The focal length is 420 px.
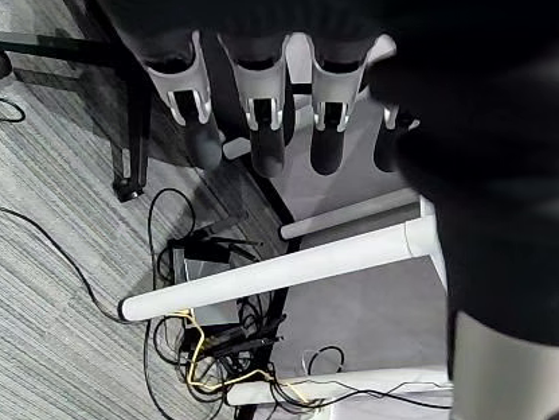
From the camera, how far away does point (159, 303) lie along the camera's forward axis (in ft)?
2.681

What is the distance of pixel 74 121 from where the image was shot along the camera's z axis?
91.0cm

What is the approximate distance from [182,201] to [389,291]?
59.9 centimetres

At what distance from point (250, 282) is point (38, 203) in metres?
0.402

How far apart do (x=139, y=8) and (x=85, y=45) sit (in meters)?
0.874

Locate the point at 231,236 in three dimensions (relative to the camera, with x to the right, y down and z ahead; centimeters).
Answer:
(-13.9, 8.0, 123.3)

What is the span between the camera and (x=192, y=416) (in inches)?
36.81

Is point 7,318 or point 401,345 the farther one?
point 401,345

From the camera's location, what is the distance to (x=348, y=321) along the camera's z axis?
110.1cm

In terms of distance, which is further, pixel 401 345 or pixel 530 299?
pixel 401 345

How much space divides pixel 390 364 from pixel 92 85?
2.958 feet

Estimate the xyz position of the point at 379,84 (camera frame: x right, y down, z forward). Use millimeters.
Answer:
(16, -20, 68)

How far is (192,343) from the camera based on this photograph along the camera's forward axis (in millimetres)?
968

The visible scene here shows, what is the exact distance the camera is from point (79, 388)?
757mm

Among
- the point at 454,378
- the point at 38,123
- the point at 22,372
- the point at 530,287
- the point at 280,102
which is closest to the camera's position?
the point at 530,287

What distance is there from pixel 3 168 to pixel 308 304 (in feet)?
2.606

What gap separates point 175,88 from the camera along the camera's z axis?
143 millimetres

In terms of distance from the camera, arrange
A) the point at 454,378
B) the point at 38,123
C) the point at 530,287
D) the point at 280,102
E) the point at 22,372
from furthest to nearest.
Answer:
the point at 38,123 → the point at 22,372 → the point at 280,102 → the point at 454,378 → the point at 530,287

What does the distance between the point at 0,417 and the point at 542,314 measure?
80.5 cm

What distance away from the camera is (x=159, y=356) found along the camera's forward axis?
2.987 feet

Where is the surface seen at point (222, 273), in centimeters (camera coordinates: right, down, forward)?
(-10.7, 12.1, 78.2)

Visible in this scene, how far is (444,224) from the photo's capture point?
0.227 feet

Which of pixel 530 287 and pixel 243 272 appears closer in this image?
pixel 530 287
